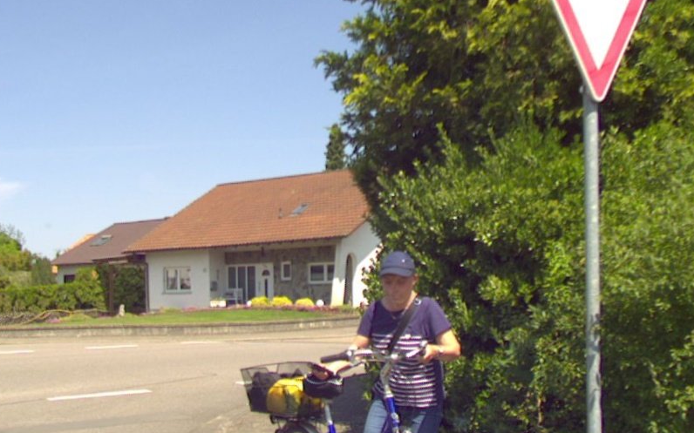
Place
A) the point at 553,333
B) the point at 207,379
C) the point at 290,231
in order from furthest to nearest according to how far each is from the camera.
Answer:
1. the point at 290,231
2. the point at 207,379
3. the point at 553,333

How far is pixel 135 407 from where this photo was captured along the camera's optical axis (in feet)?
34.3

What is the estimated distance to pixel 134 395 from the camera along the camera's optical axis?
11684mm

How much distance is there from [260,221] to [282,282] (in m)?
3.52

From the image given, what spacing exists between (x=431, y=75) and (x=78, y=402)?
6371 millimetres

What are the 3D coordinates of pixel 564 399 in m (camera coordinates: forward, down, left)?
(5.17, 1.04, -1.25)

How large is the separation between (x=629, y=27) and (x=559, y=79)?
9.18 ft

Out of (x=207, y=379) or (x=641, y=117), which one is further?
(x=207, y=379)

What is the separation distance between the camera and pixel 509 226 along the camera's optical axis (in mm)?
5609

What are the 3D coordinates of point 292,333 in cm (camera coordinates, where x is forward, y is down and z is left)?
(2913, 382, 187)

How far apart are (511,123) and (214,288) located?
3777 cm

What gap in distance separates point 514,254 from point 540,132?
1023 millimetres

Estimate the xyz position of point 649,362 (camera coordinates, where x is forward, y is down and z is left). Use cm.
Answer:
(431, 69, -144)

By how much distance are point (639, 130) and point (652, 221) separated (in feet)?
4.49

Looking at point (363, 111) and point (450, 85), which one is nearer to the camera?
point (450, 85)

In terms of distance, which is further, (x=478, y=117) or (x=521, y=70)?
(x=478, y=117)

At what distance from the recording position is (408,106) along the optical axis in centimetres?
707

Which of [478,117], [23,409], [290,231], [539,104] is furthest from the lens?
[290,231]

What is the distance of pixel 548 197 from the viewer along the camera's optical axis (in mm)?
5533

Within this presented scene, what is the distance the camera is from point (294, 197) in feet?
152

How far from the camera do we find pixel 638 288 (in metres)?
4.40

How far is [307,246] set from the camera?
4178cm

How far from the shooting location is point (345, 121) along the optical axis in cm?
807
